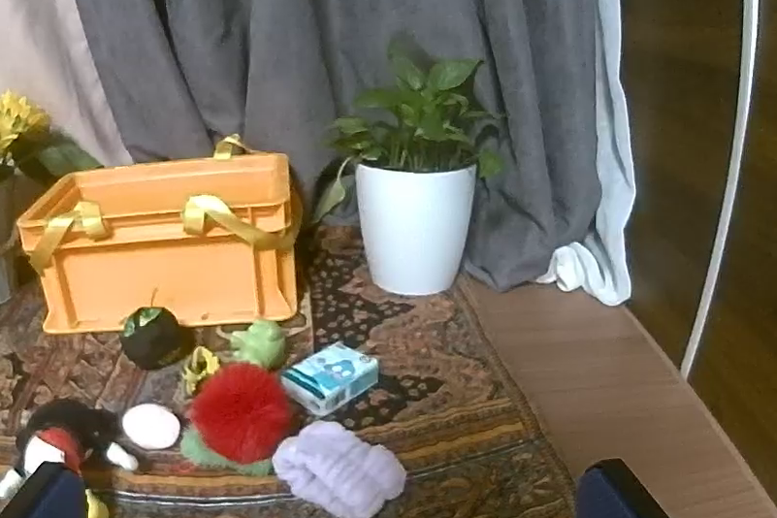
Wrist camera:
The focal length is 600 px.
If the fluffy white cloth seen at column 324, row 465 and the white pot seen at column 410, row 215 were both measured, the longer would be the white pot.
In the image, the yellow bin seen at column 189, row 238 is, relative to the white pot seen at column 410, row 215, on the left.
The side of the image the plush toy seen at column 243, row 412 must move toward to reach the white pot seen at column 410, row 215 is the right.
